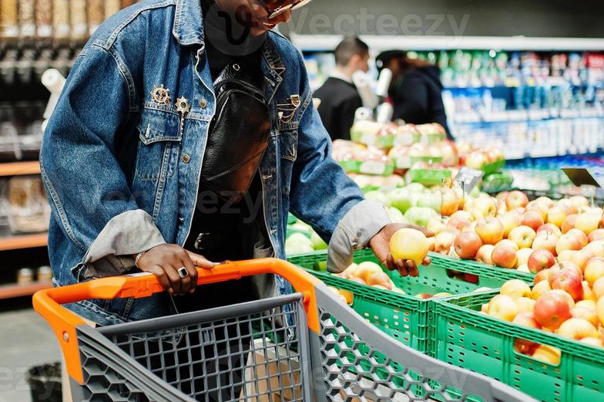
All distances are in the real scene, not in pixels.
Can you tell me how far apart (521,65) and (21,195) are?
5048 mm

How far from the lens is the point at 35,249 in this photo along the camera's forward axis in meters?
6.97

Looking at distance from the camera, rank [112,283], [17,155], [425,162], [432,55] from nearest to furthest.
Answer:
[112,283]
[425,162]
[17,155]
[432,55]

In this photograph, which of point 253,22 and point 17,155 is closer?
point 253,22

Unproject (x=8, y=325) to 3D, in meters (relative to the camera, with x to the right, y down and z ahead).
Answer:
(-1.97, 0.83, 5.88)

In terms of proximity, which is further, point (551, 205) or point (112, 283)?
point (551, 205)

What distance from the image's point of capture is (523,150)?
8.70 meters

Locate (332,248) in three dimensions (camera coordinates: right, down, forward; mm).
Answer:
(70, 111, 2038)

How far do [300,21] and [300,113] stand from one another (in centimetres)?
622

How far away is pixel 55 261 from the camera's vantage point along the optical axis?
1930 mm

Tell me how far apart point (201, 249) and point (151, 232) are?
290 mm

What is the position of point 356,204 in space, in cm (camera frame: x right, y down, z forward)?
(13, 1, 206)

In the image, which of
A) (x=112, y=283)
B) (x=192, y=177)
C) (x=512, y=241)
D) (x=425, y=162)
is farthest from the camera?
(x=425, y=162)

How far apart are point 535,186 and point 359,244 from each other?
12.1 ft

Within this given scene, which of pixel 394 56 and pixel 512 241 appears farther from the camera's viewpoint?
pixel 394 56

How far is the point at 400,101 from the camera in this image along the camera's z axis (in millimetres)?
6571

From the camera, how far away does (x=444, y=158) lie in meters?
4.45

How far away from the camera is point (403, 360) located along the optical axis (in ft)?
4.95

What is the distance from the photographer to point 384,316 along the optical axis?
2355 mm

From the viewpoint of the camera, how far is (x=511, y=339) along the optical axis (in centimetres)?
199

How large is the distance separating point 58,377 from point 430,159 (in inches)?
80.4

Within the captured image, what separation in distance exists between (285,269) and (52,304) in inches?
19.2

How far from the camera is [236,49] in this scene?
1.90 meters
